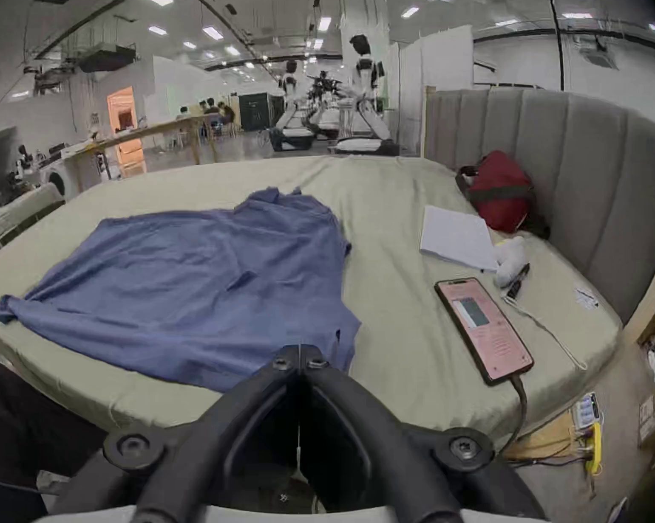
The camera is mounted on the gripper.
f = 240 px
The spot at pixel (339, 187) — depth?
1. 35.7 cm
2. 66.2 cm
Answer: 2
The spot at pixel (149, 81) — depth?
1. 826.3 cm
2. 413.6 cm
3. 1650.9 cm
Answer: 2
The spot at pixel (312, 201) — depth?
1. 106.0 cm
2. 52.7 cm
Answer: 2
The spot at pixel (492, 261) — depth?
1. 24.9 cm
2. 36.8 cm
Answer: 2
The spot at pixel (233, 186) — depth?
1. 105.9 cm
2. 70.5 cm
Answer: 2
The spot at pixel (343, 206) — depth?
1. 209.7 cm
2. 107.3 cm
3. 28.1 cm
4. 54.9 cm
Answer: 4
